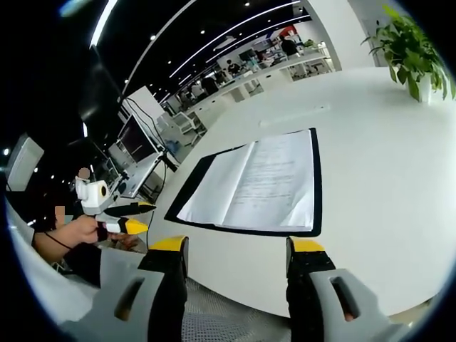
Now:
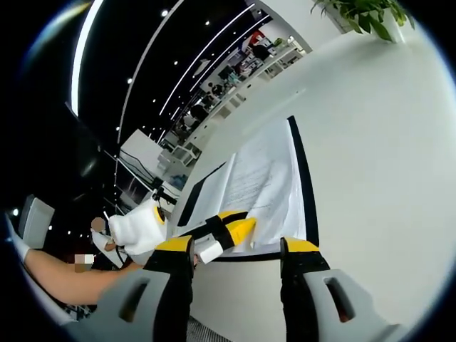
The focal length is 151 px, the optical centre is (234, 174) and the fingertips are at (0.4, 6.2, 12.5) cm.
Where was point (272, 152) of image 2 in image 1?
[294, 153]
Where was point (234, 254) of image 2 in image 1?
[244, 227]
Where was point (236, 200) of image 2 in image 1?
[254, 183]
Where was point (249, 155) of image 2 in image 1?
[269, 148]
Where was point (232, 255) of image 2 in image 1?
[242, 228]
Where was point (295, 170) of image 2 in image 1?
[311, 176]
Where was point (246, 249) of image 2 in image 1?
[261, 225]
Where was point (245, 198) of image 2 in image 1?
[263, 183]
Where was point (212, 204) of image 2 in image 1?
[228, 181]
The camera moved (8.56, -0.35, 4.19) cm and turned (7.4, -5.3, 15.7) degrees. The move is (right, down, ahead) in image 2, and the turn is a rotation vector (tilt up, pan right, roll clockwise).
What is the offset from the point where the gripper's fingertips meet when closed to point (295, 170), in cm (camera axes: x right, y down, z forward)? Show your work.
Same point in image 1: (311, 176)
Lens distortion: too large to triangulate
Depth: about 21.4 cm
Right of the camera: about 9.2 cm
Down from the camera: about -0.5 cm
From the fingertips = (right, down, depth) - fingertips = (9.2, -0.5, 21.4) - (0.4, 6.2, 12.5) = (8.8, -6.7, 8.9) cm
Would closing now pinch that exact spot? no
